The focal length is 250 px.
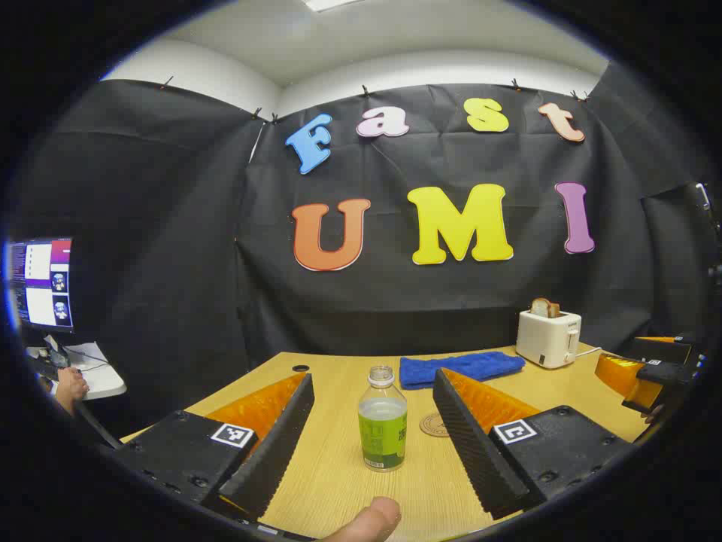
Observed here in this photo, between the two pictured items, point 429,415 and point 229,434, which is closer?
point 229,434

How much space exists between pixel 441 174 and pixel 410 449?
2.693 feet

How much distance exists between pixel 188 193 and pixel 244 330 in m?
0.618

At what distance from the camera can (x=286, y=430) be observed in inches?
3.30

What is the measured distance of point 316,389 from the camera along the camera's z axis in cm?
46.8

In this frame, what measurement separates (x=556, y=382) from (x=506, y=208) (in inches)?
23.25

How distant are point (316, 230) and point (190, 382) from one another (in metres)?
0.768

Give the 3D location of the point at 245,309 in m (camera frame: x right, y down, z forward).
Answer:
(-0.422, 0.158, 0.796)

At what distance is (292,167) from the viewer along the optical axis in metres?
0.873

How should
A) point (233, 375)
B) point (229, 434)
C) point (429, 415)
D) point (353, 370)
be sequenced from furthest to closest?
1. point (233, 375)
2. point (353, 370)
3. point (429, 415)
4. point (229, 434)

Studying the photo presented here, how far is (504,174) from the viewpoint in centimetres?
64.8

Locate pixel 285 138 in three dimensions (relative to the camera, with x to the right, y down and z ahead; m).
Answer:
(-0.354, -0.694, 0.914)

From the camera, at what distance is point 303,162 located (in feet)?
2.860

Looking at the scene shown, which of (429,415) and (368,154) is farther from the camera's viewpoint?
(368,154)

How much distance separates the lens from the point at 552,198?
589 millimetres

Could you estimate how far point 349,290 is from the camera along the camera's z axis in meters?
0.735

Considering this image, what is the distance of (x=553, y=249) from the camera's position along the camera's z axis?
0.595 meters

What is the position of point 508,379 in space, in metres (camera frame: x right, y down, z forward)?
(0.338, 0.284, 0.424)

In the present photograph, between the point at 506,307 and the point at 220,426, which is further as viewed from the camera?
the point at 506,307

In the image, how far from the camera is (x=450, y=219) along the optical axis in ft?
2.251

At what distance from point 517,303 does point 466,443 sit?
704 mm

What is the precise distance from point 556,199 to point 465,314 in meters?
0.555

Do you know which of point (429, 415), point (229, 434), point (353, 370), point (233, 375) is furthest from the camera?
point (233, 375)
